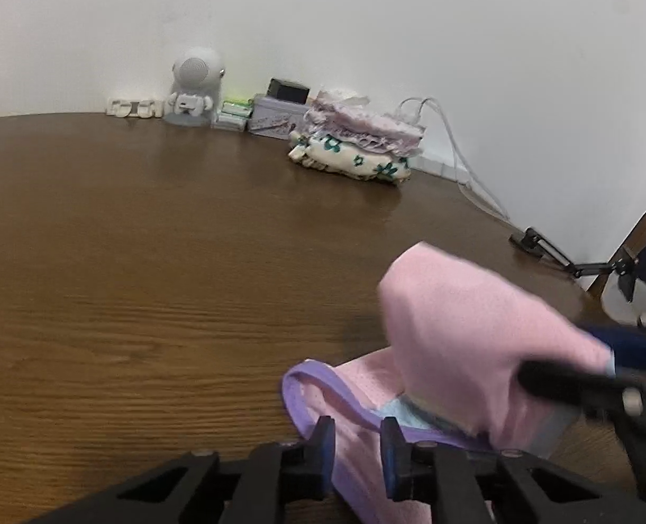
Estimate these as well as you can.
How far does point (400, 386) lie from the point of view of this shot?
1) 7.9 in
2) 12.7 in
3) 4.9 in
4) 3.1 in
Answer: 1)
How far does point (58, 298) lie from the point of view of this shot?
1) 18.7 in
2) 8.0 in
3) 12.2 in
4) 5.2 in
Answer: 2)
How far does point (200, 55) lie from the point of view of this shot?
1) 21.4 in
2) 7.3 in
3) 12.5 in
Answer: 1)
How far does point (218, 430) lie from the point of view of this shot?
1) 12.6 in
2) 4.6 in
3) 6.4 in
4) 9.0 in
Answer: 3)
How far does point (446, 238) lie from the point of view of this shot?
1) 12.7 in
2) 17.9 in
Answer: 2)
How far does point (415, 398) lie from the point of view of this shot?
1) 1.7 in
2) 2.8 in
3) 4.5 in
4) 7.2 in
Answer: 4)
